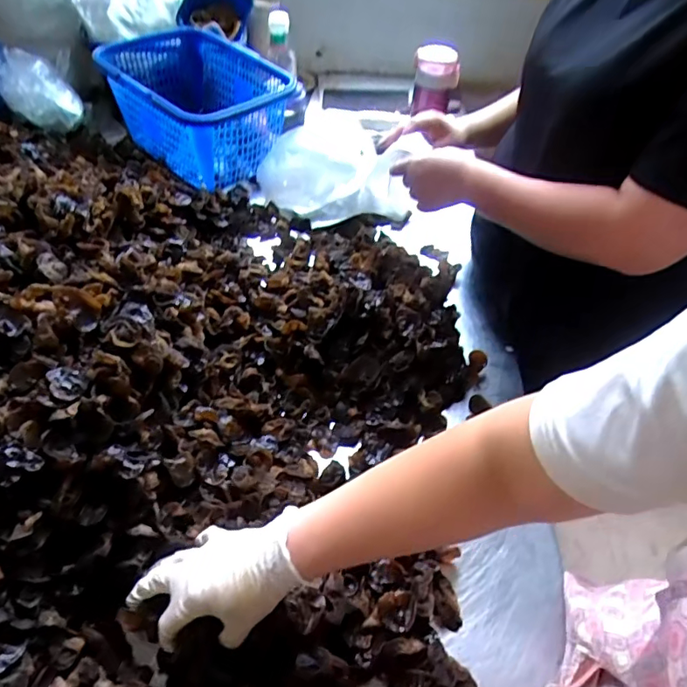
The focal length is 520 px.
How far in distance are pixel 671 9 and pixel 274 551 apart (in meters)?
0.628

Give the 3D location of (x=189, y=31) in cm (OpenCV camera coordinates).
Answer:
(-29.5, -59.6, 100.1)

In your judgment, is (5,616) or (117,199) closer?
(5,616)

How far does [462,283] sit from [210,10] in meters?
0.795

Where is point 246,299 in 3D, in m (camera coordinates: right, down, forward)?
(-0.137, -0.062, 0.734)

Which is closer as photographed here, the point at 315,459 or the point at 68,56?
the point at 315,459

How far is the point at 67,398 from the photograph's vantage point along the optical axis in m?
0.478

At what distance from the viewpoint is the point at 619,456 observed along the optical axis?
274 millimetres

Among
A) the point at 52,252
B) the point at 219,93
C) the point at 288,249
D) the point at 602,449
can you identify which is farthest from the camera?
the point at 219,93

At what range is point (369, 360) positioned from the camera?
2.161ft

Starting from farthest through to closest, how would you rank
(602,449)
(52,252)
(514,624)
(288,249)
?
(288,249) → (52,252) → (514,624) → (602,449)

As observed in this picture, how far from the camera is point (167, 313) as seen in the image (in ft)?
1.949

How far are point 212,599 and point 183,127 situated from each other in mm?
699

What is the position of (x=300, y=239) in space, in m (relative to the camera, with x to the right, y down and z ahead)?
(-0.072, -0.174, 0.876)

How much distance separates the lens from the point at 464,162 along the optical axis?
2.157 ft

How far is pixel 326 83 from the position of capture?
126.5 cm

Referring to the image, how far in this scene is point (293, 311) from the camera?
705 mm

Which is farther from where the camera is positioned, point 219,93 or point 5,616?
point 219,93

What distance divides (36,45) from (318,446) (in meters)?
1.061

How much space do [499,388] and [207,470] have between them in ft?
1.275

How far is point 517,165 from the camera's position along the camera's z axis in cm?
67.9

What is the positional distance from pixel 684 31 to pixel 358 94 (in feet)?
2.991

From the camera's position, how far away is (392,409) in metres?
0.647
